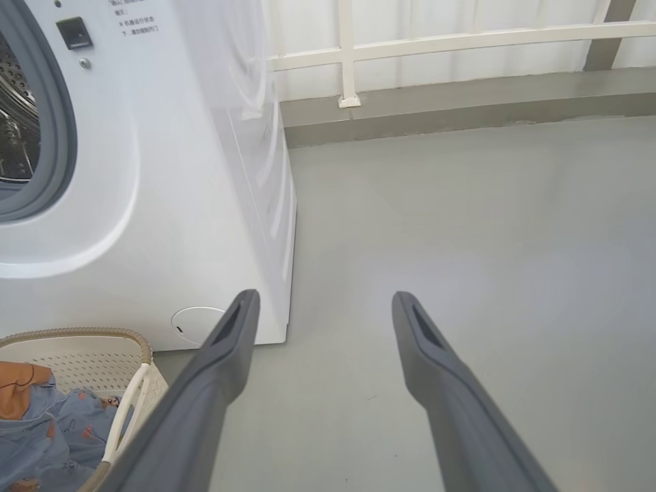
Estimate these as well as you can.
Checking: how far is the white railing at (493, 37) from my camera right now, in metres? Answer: around 0.951 m
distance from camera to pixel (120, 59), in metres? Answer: around 0.248 m
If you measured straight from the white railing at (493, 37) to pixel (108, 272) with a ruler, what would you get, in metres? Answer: around 1.110 m
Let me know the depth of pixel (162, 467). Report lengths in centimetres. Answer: around 5.0 cm
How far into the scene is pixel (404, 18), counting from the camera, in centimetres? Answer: around 96.9 cm
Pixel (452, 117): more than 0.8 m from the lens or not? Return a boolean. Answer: true
